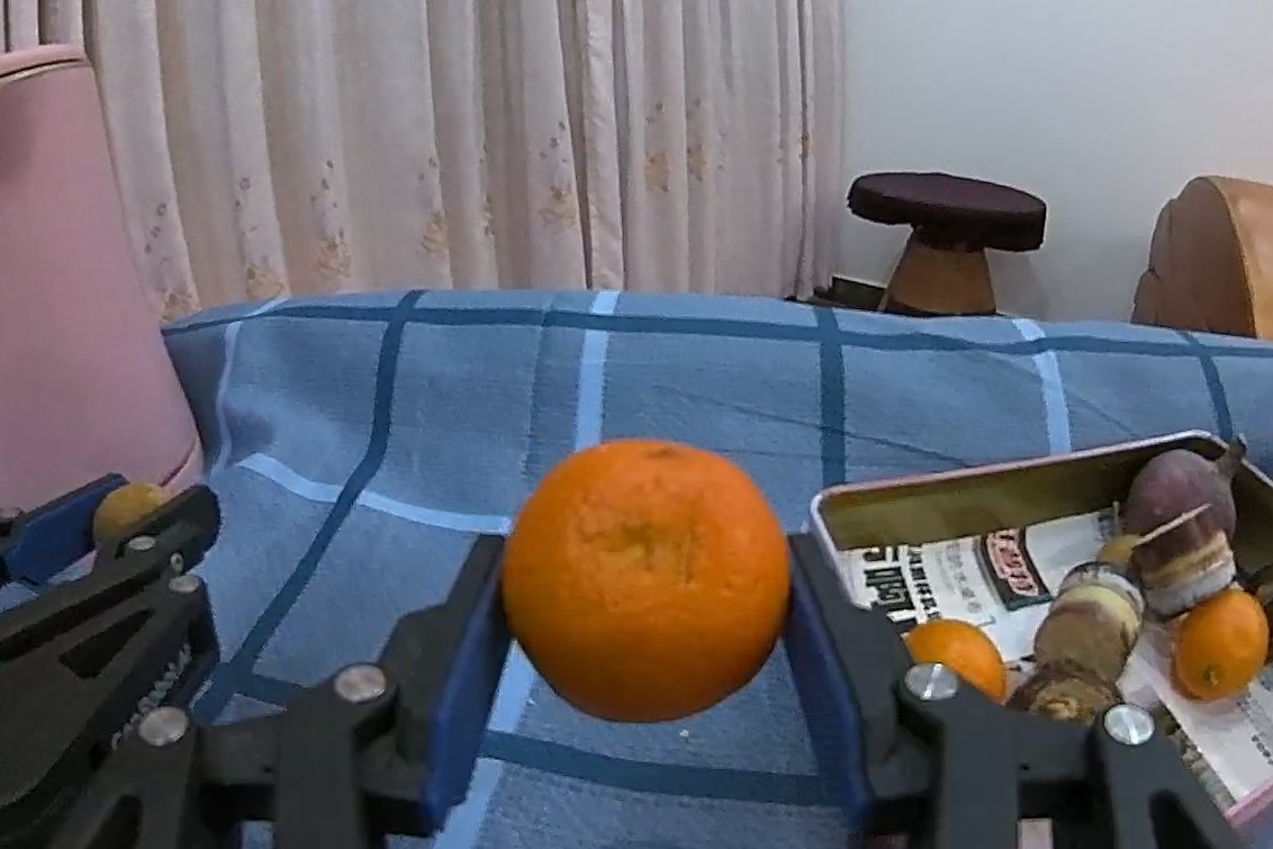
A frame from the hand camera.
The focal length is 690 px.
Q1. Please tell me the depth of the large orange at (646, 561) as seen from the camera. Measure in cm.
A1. 9.4

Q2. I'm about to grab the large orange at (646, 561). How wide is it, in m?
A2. 0.043

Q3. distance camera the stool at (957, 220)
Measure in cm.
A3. 174.4

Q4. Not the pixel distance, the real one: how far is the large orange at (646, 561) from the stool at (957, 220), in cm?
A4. 193.0

